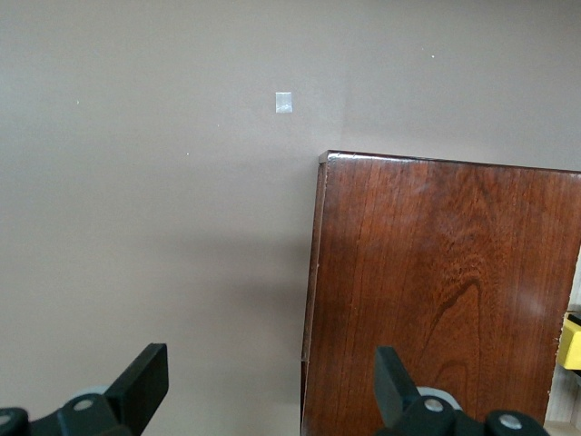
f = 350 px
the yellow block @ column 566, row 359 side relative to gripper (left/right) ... right
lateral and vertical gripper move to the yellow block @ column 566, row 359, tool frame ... right by 324 mm, then down by 116 mm
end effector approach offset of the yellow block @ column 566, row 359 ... 229 mm
